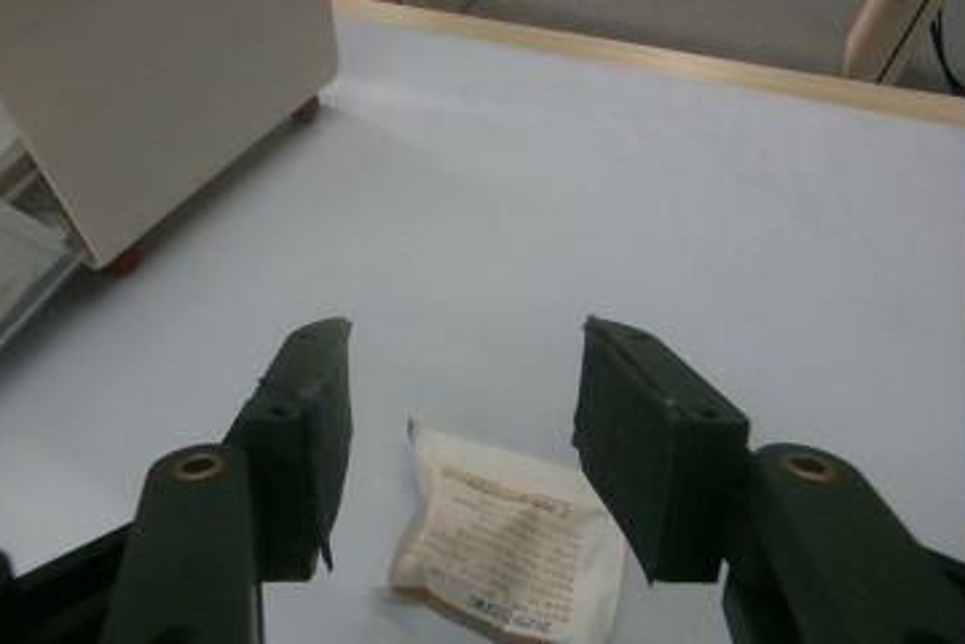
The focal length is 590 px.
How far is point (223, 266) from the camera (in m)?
0.229
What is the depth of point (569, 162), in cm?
26.4
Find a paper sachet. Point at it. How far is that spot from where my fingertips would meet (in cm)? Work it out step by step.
Where the fingertips would meet: pixel (457, 355), depth ≈ 11.2 cm
Paper sachet: pixel (510, 556), depth ≈ 14.8 cm
Forward = object depth − fingertip depth = 14.8 − 11.2 = 3.6 cm
Right of the fingertips ≈ 1.6 cm
Down from the fingertips ≈ 5.3 cm
Straight-line distance = √(forward² + right² + down²) = √(3.6² + 1.6² + 5.3²) = 6.6 cm
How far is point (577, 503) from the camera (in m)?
0.162
